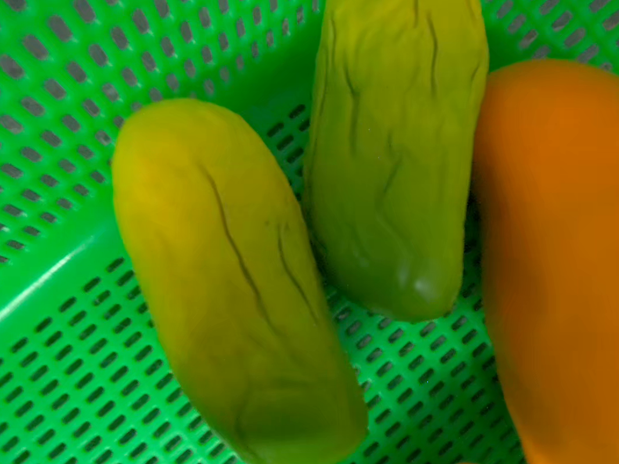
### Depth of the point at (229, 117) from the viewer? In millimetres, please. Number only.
122

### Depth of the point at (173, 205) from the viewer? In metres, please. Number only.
0.106

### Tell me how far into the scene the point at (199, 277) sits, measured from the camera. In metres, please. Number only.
0.105

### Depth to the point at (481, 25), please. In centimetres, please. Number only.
12.7

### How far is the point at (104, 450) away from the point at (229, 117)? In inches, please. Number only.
4.9

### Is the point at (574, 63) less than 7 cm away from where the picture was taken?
No.

